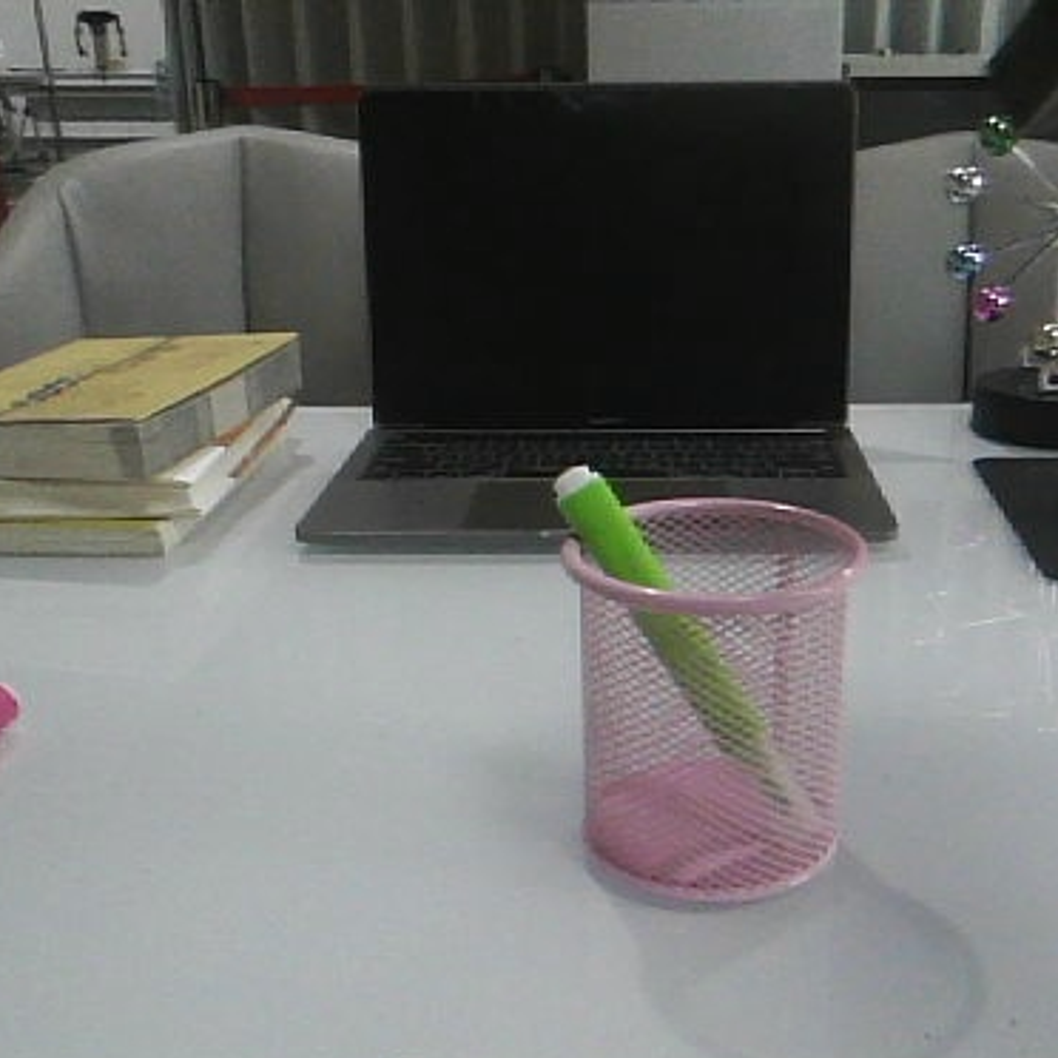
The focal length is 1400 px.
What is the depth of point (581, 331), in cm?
87.5
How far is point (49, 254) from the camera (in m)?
1.17
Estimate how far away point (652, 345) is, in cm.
87.5
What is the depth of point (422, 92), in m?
0.85
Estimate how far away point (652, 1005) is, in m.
0.37
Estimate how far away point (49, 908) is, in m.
0.41
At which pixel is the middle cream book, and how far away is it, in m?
(183, 484), 0.697 m
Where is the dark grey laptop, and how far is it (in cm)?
(578, 297), 87.1 cm
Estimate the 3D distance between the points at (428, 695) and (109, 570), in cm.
24.1
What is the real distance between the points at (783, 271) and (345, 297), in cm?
50.7
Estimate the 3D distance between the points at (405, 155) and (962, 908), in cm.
63.7
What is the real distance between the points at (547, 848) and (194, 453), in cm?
38.2
